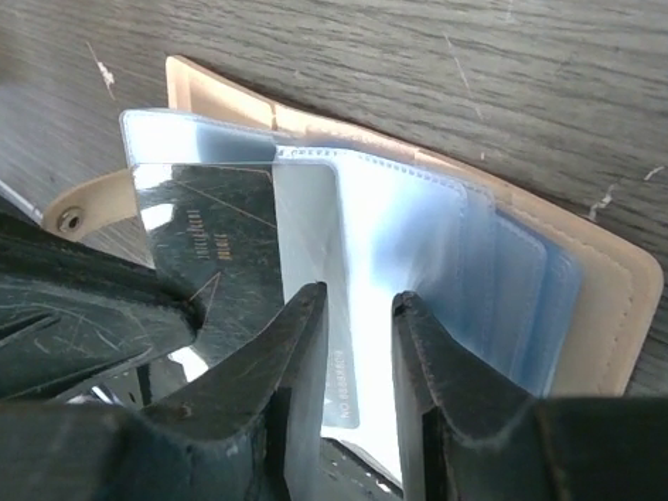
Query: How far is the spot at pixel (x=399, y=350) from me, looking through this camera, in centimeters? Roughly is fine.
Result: That's 11 cm.
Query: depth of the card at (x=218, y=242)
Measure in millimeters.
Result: It's roughly 167 mm from the lens.
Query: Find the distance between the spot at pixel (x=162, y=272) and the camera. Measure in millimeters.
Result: That's 177 mm.
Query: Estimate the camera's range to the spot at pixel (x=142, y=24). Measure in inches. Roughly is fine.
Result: It's roughly 8 in from the lens.
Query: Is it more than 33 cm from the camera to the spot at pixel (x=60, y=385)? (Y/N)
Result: N
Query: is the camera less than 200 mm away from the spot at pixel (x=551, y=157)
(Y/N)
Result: Y
